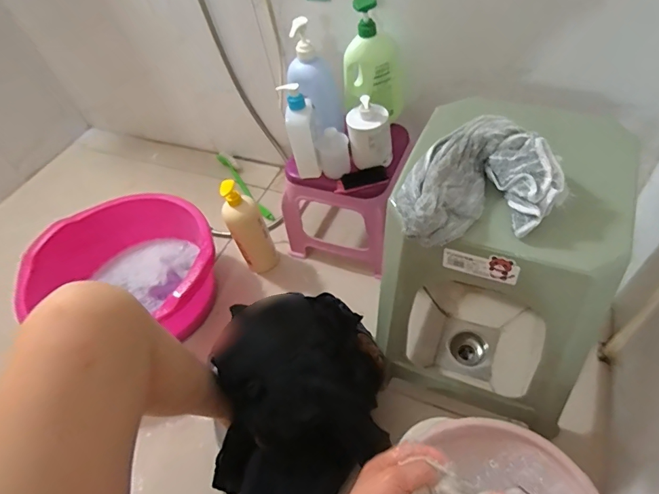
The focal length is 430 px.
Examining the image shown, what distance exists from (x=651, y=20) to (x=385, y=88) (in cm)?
48.9

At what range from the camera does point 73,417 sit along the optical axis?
18.14 inches

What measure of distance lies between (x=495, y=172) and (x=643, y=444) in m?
0.499

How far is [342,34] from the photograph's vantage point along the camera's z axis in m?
0.895

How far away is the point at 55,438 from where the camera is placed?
45.1cm

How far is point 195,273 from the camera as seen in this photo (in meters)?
0.917

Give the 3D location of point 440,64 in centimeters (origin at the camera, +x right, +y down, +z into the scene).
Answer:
(22.8, -37.1, 85.3)

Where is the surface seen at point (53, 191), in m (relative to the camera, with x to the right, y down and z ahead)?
(-0.845, -0.173, 1.437)

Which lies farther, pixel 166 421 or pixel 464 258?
pixel 166 421

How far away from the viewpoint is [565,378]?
61.7 centimetres

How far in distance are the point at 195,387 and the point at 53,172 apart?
1171 mm

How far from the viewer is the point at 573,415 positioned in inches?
30.92

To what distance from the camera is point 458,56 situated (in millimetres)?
825

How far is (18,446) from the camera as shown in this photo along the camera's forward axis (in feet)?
1.444

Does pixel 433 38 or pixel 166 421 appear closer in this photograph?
pixel 433 38

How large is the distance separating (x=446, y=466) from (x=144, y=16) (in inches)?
50.81

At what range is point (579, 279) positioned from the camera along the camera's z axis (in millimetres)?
441

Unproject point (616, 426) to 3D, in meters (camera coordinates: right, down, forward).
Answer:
(0.540, 0.338, 0.743)

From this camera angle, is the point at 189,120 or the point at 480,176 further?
the point at 189,120

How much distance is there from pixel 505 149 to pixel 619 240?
165mm

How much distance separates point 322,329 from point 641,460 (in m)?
0.534

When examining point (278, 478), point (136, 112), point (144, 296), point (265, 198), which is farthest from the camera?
point (136, 112)

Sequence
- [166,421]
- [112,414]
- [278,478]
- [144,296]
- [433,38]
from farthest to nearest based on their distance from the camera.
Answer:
1. [144,296]
2. [166,421]
3. [433,38]
4. [278,478]
5. [112,414]
